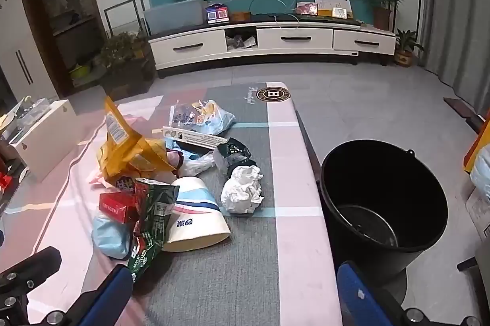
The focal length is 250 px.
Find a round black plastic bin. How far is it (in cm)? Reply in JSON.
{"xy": [384, 203], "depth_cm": 45.6}
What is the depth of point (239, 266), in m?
0.28
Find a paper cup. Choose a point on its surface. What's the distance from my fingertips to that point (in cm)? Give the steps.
Where the fingertips would meet: pixel (239, 262), depth ≈ 12.9 cm
Paper cup: pixel (196, 225), depth ≈ 28.7 cm
Ahead = object depth - fingertip depth = 28.7 - 12.9 = 15.8 cm
Right of the fingertips ≈ -4.9 cm
Down from the fingertips ≈ -0.1 cm
Distance = √(ahead² + right² + down²) = √(15.8² + (-4.9)² + (-0.1)²) = 16.5 cm
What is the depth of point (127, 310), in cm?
25.6
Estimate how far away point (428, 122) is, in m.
1.11
